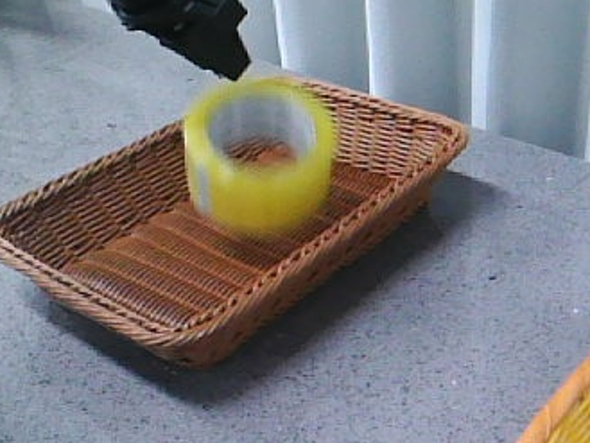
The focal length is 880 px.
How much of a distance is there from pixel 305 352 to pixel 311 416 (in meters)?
0.064

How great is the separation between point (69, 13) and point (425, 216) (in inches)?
29.14

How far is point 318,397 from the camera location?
575 mm

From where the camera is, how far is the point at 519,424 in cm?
53.1

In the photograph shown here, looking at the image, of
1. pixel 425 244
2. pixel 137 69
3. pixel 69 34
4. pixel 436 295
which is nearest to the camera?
pixel 436 295

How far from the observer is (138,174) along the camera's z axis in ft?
2.500

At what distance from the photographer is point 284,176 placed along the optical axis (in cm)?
66.5

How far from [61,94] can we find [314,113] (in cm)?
44.7

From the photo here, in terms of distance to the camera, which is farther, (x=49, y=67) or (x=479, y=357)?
(x=49, y=67)

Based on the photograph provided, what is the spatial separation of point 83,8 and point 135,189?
0.616 metres

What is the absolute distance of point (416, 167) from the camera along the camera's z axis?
2.239 feet

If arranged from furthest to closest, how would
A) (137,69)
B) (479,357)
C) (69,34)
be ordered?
(69,34) → (137,69) → (479,357)

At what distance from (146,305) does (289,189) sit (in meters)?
0.137

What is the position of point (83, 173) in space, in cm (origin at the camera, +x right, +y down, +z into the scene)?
(-16.9, -3.8, 73.3)

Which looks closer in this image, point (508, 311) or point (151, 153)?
point (508, 311)

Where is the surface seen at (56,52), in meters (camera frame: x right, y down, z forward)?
(-0.296, -0.209, 1.159)

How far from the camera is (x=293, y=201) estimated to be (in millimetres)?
679

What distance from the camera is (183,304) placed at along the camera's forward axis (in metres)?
0.661

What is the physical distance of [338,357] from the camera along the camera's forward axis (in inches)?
23.79

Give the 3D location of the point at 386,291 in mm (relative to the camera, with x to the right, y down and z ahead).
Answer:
(69, 53, 660)

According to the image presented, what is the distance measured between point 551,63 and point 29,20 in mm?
759

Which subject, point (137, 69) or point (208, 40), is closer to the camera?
point (208, 40)

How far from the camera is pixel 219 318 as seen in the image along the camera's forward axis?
0.556m
